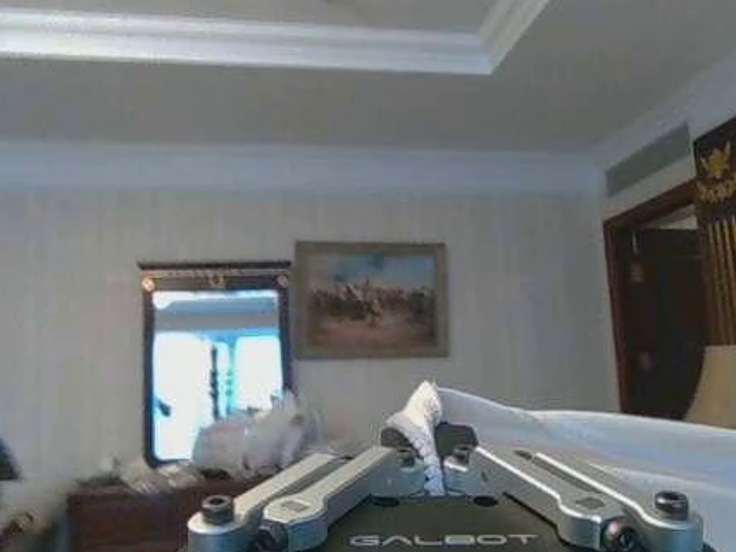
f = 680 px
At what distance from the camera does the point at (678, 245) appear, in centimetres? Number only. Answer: 352
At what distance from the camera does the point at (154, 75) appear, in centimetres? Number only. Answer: 272
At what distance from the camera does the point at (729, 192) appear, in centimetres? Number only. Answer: 282
